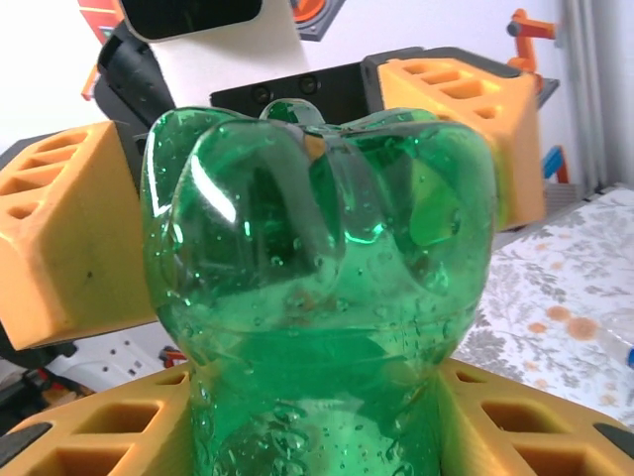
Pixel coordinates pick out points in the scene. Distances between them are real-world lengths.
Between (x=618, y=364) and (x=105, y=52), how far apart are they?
0.604 m

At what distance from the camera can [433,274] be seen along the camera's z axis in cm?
6.0

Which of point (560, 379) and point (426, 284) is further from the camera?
point (560, 379)

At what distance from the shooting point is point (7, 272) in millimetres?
63

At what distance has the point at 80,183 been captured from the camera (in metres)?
0.078

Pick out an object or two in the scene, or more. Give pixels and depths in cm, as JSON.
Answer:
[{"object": "green plastic bottle", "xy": [317, 248], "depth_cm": 5.8}]

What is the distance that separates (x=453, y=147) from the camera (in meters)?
0.059

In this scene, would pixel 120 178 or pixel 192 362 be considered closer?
pixel 192 362

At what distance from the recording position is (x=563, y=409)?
0.067 metres

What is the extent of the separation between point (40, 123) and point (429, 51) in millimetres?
644

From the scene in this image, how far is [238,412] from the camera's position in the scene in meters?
0.064

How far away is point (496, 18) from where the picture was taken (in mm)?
633

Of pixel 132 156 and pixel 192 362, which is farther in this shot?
pixel 132 156

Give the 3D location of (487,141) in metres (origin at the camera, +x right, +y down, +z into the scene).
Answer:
(0.029, -0.016, 0.067)

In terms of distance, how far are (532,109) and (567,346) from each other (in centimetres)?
55.8

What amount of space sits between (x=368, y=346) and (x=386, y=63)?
0.090 metres

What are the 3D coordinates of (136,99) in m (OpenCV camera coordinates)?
(-0.092, -0.070, 0.196)

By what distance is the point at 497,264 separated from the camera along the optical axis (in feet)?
2.311
